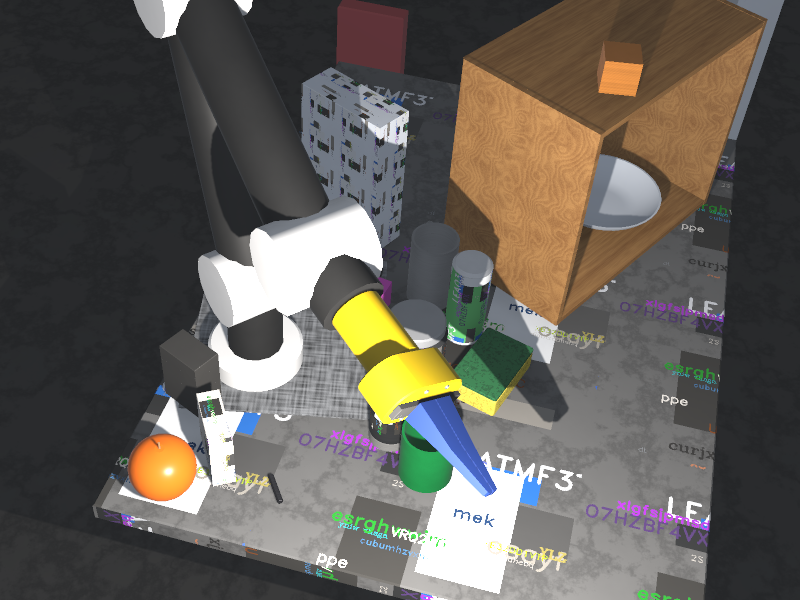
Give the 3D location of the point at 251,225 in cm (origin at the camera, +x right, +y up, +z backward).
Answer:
(-17.2, 8.6, -127.2)

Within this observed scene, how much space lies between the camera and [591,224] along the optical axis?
165.9cm

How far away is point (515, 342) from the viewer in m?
1.448

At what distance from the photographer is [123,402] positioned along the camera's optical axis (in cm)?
243.3

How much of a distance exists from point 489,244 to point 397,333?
0.517 metres

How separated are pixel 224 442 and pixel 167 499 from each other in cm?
9.4

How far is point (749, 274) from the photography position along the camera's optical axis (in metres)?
2.855

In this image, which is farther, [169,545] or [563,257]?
[169,545]

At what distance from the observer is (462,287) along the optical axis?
4.620 ft

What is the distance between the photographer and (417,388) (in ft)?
3.290

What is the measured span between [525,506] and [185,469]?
1.318 feet

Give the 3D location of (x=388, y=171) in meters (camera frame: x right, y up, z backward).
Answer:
(-0.016, 0.177, -1.515)

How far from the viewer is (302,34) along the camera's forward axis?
3.536 metres

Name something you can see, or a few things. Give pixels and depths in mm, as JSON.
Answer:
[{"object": "block", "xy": [619, 68], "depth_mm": 1328}, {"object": "box", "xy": [189, 369], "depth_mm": 1311}]

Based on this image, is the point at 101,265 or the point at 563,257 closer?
the point at 563,257

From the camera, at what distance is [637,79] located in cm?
133.6

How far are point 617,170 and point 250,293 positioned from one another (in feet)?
2.329

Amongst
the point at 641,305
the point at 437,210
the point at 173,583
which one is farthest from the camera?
the point at 173,583
